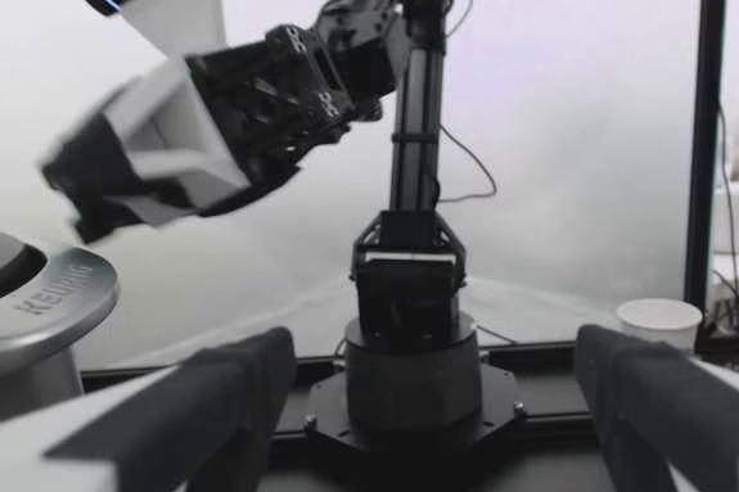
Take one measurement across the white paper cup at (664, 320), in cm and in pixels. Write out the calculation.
Physical span: about 8.0 cm
Endpoints: (617, 307), (697, 329)
Span in the image = sqrt((697 - 617)^2 + (329 - 307)^2) = 83 px
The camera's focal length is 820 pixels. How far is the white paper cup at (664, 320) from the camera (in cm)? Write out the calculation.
Depth = focal length * physical span / span in the image = 820 * 8.0 / 83 = 79.0 cm
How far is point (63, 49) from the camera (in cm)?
86.5
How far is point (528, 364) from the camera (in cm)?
83.6
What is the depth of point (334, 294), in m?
1.040
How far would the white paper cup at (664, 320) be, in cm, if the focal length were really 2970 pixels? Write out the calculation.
Depth = focal length * physical span / span in the image = 2970 * 8.0 / 83 = 286.3 cm
